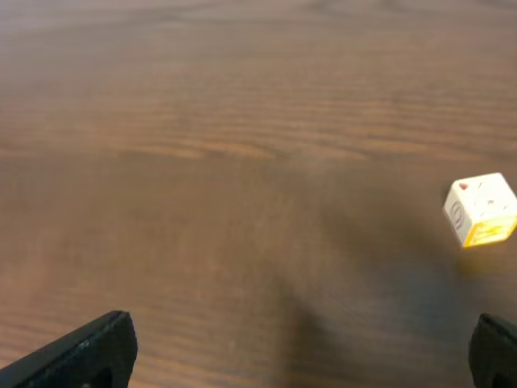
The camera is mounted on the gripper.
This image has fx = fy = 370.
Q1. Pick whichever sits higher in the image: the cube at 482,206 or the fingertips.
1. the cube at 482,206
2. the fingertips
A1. 1. the cube at 482,206

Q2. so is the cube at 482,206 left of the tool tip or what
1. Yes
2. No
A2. 2. No

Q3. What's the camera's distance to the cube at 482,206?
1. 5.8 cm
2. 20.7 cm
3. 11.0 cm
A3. 2. 20.7 cm

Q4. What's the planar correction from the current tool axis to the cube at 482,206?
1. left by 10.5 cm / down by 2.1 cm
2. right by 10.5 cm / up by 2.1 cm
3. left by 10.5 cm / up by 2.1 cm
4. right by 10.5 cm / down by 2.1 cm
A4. 4. right by 10.5 cm / down by 2.1 cm

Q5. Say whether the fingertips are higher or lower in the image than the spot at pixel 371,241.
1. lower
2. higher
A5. 1. lower

